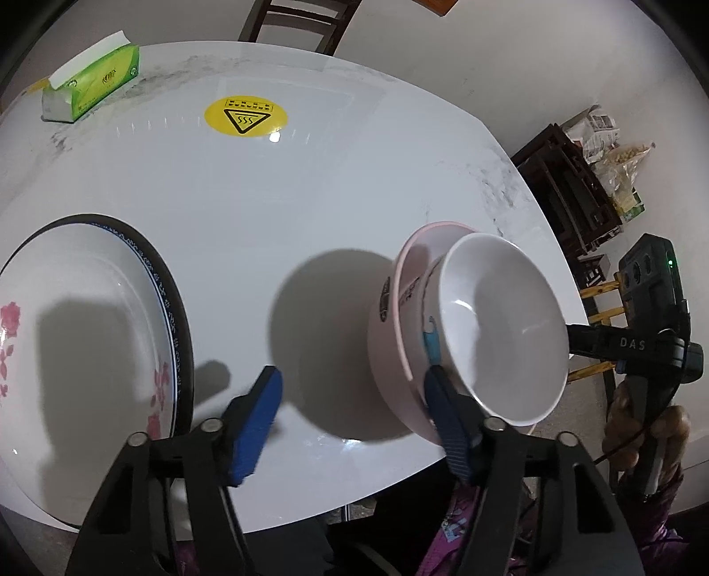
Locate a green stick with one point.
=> Not in the image
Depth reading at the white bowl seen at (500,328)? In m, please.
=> Approximately 0.183m
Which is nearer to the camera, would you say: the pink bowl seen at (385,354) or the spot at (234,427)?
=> The spot at (234,427)
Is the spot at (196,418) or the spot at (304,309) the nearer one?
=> The spot at (196,418)
